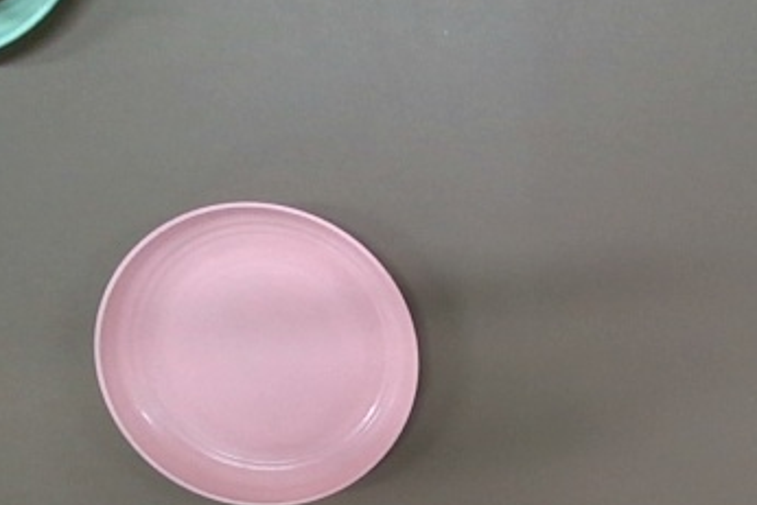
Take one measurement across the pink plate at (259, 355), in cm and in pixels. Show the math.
Actual size ≈ 19.8 cm
Opposite edges: (95, 354), (418, 354)
Size in pixels = 418 - 95 = 323 px
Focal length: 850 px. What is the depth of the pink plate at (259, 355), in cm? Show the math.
Depth = focal length · actual size / size in pixels = 850 · 19.8 / 323 = 52.1 cm
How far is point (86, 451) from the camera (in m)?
0.56
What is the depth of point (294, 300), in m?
0.54
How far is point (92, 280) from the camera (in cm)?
52.9
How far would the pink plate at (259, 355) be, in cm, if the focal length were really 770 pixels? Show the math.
Depth = focal length · actual size / size in pixels = 770 · 19.8 / 323 = 47.2 cm
